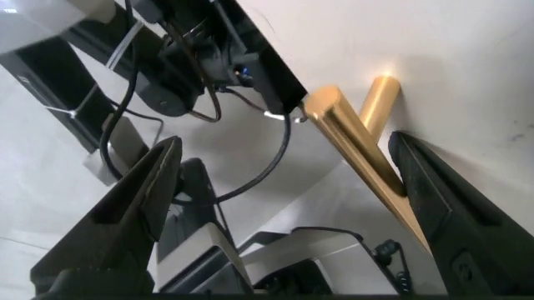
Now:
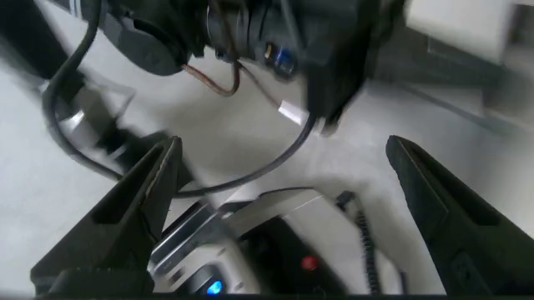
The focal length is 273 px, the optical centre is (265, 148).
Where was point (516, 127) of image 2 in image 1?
out of view
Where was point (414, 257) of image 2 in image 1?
out of view
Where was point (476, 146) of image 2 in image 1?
out of view
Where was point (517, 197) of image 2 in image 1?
out of view
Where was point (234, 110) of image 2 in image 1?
[266, 143]
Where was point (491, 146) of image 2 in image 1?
out of view
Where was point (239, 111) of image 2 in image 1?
[271, 144]
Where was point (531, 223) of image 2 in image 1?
out of view
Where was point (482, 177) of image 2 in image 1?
out of view
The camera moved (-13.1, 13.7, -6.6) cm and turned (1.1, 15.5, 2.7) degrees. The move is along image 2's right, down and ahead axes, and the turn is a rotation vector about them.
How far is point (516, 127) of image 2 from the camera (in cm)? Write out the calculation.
In image 1: out of view, so can't triangulate
Depth ~ 60.8 cm
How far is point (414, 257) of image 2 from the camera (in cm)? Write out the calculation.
In image 1: out of view, so can't triangulate
Depth ~ 66.2 cm
